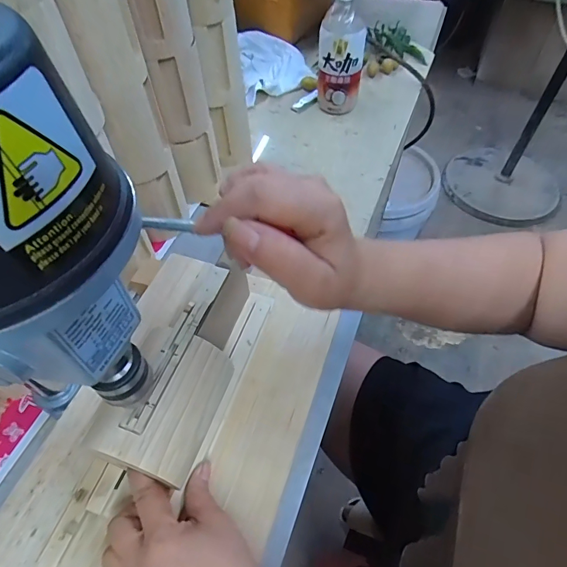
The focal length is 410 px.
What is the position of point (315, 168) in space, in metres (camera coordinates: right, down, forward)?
(0.048, -0.173, 0.612)

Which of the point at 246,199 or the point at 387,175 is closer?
the point at 246,199

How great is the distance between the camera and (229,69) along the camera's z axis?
1.684 feet

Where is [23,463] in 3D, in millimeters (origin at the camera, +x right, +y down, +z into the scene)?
(-243, 168, 382)

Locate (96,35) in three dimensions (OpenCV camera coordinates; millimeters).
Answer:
(-155, -205, 336)

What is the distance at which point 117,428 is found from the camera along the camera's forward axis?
0.907ft

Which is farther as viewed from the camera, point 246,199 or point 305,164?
point 305,164

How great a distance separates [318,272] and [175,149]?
1.154 feet

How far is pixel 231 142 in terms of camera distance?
590 millimetres

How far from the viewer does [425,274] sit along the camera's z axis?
0.273m

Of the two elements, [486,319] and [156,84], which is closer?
[486,319]

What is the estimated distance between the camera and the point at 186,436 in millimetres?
295

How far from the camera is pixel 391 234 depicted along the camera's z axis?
103.4 centimetres

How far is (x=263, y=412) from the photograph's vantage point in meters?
0.383

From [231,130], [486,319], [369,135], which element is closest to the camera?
[486,319]

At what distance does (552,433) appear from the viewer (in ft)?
0.668

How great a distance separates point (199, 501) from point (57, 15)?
0.364 m

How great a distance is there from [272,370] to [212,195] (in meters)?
0.284

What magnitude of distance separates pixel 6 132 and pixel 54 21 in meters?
0.256

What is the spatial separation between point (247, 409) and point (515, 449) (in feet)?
0.748

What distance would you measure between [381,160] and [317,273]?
18.14 inches

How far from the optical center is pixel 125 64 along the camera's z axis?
369 millimetres

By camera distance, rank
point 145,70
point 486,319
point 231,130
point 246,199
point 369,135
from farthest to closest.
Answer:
point 369,135, point 231,130, point 145,70, point 486,319, point 246,199
